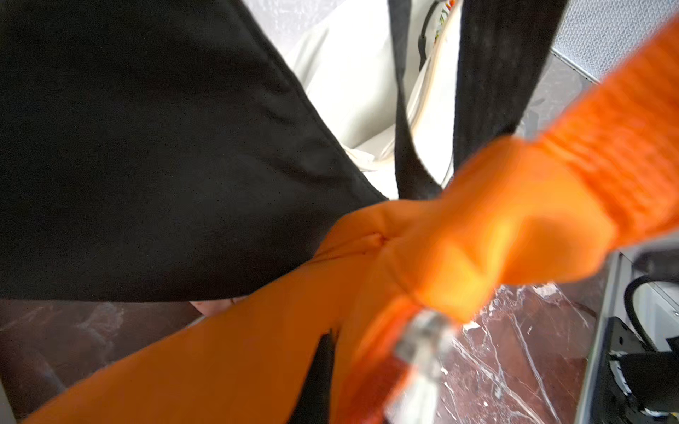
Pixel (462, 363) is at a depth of 28.6 cm.
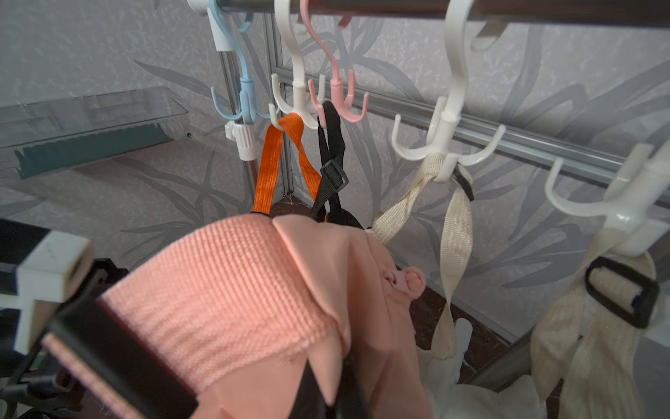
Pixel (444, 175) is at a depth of 18.2 cm.
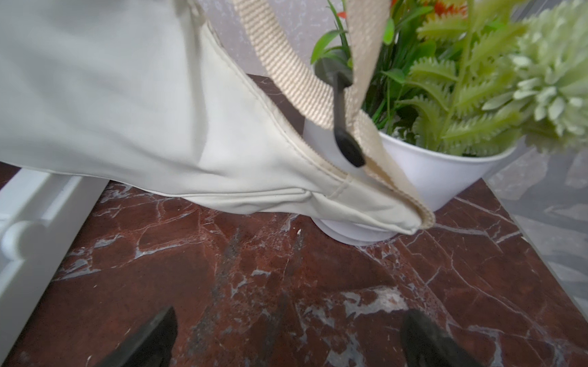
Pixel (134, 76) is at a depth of 11.0 cm.
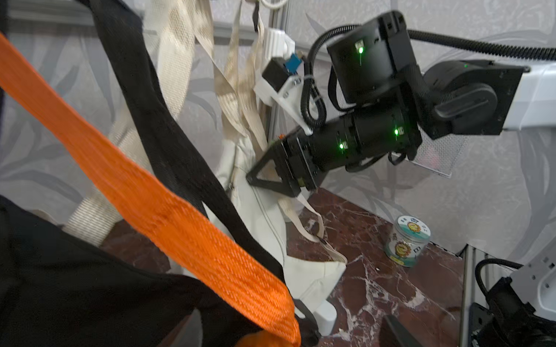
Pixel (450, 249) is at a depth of 70.9 cm.
